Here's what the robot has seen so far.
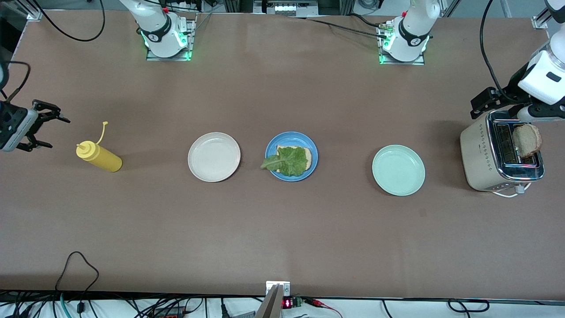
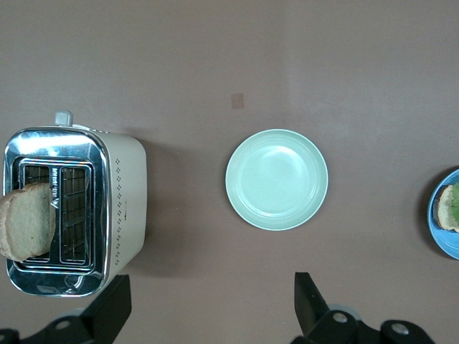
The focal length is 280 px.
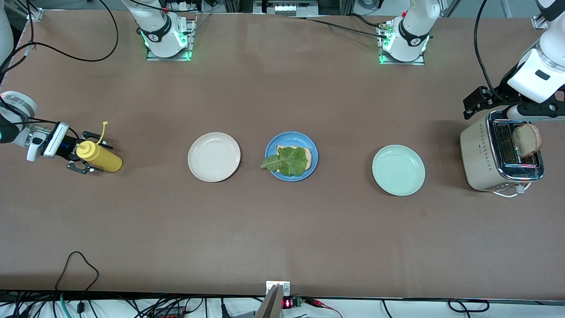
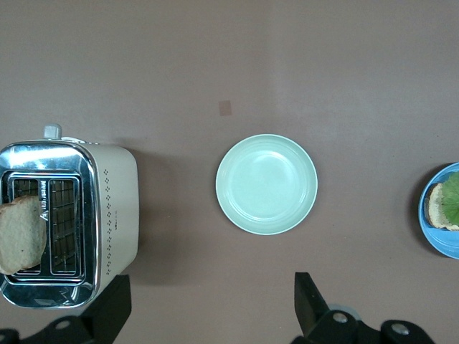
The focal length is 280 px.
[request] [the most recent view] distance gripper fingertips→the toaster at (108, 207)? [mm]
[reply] 317 millimetres
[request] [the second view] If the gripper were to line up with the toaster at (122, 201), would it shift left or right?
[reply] Left
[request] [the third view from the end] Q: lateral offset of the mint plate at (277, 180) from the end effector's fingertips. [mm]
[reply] 101 millimetres right
